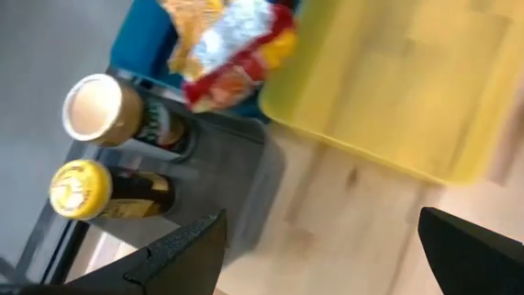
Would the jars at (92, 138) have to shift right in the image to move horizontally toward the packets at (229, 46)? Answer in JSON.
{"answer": "yes"}
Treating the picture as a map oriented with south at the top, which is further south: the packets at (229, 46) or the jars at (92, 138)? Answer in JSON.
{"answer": "the packets"}
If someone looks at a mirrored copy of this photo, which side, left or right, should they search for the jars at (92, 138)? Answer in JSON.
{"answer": "right"}
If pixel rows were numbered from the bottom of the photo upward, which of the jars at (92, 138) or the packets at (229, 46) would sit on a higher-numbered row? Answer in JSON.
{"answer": "the packets"}
